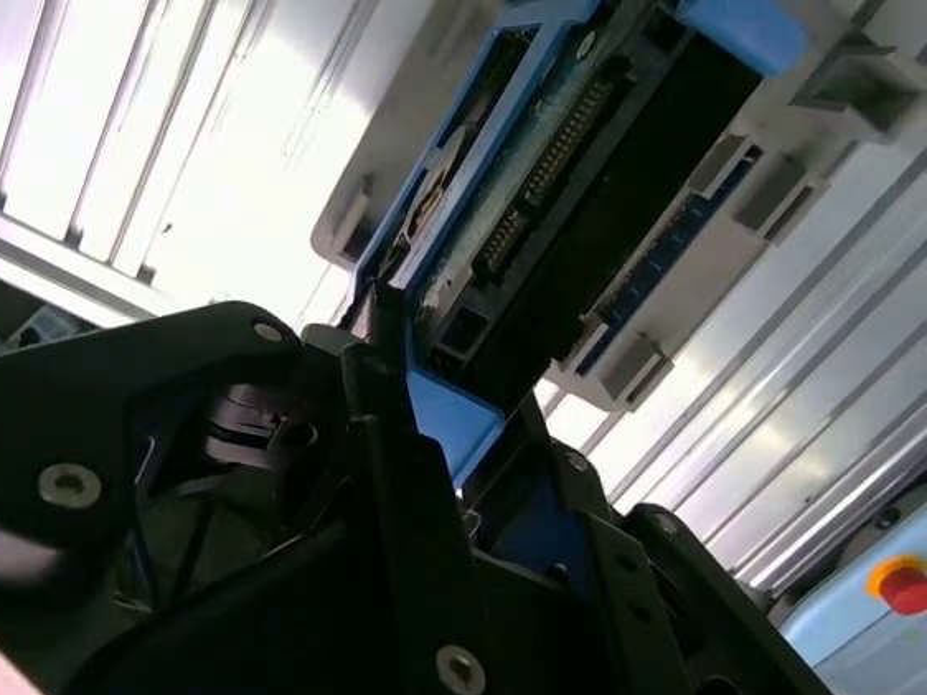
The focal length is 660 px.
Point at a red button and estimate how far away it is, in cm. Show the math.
Pixel: (903, 586)
Endpoints: (903, 568), (903, 614)
Span in pixels = 614 − 568 = 46 px
Real span ≈ 2.8 cm
Depth = focal length × real span ÷ span in pixels = 660 × 2.8 ÷ 46 = 40.2 cm
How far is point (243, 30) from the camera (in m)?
0.298
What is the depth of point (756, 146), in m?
0.297
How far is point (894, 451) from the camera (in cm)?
41.9
